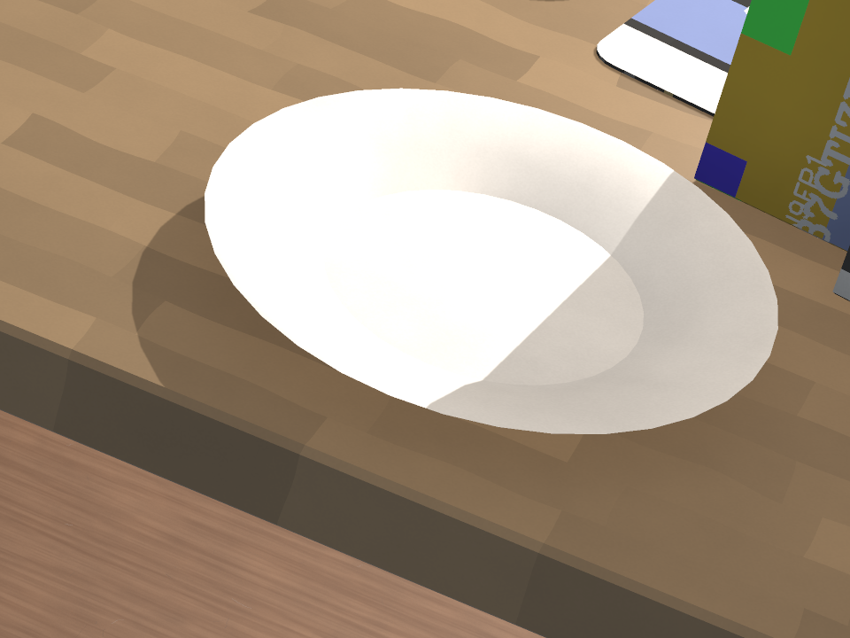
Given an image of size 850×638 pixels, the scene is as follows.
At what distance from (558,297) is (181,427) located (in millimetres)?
125

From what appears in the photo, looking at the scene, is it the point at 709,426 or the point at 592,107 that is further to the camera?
the point at 592,107

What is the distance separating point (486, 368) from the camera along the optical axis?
737mm

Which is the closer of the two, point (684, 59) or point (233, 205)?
point (233, 205)

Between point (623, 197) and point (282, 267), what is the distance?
0.400 ft

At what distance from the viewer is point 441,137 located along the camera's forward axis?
0.815 meters

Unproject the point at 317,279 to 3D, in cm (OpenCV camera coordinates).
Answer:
(-3.0, -1.1, 75.0)

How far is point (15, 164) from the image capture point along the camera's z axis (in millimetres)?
775

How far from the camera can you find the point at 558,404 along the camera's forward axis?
0.717 m

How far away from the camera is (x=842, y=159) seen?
2.685 ft

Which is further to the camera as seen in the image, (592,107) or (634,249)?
(592,107)

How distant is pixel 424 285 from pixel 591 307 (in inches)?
1.93

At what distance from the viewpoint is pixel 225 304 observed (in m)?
0.742

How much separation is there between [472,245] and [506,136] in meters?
0.051

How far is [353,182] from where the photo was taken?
0.792 meters

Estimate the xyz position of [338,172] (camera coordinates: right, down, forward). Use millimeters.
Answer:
(-25, -43, 791)

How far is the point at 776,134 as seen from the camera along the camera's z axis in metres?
0.826
